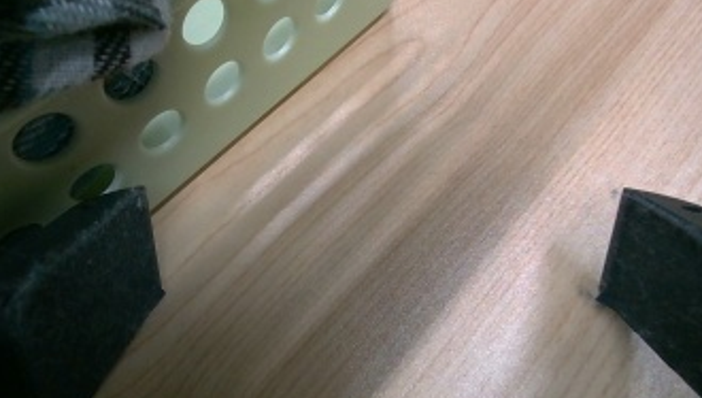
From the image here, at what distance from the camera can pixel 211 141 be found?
100 millimetres

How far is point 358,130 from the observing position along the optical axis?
0.11 m

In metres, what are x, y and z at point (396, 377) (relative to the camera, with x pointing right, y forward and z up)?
(0.009, 0.089, -0.035)

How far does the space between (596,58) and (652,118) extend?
0.069ft

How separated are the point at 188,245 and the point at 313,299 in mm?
30

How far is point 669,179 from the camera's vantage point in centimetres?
10.9

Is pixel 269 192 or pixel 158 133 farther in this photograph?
pixel 269 192

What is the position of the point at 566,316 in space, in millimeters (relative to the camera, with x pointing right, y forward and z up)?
(44, 95, -24)

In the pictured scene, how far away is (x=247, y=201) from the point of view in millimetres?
103

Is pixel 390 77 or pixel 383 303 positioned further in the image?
pixel 390 77

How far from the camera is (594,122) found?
115 mm

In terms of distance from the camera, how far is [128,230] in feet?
0.24

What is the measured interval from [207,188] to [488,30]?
85mm

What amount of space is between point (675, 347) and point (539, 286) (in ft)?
0.09

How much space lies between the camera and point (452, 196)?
0.346 feet

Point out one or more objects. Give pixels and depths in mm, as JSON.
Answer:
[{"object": "plaid cloth", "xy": [28, 22], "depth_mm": 43}]

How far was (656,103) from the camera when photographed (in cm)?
11.8

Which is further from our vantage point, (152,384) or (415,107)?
(415,107)
